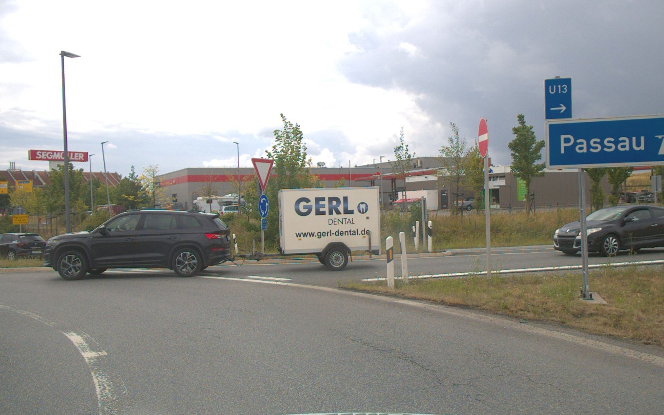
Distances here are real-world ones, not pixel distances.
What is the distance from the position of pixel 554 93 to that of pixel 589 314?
3401 mm

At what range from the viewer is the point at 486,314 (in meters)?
8.10

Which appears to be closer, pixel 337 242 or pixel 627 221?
pixel 337 242

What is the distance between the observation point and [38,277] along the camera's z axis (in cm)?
1542

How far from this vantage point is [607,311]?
314 inches

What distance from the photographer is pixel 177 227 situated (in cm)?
1431

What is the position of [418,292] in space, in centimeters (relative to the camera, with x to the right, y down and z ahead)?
(154, 145, 1010)

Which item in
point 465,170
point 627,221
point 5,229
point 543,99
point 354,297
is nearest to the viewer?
point 543,99

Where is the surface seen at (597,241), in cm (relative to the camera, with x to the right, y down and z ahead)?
(759, 93, 1613)

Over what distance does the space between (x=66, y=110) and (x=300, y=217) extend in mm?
10425

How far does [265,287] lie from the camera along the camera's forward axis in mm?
11647

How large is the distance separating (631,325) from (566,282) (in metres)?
3.80

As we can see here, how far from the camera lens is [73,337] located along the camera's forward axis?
692 centimetres

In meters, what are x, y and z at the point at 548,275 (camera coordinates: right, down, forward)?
(4.45, 1.33, 11.64)

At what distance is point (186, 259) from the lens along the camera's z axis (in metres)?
14.2

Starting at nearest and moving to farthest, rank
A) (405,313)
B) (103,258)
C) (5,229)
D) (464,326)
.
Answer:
(464,326), (405,313), (103,258), (5,229)

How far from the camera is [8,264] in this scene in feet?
64.6

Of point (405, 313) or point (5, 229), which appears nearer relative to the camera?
point (405, 313)

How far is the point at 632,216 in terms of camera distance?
16.3m

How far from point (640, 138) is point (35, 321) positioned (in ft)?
30.9

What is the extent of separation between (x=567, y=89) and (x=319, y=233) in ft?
24.5

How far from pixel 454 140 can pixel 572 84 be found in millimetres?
27307
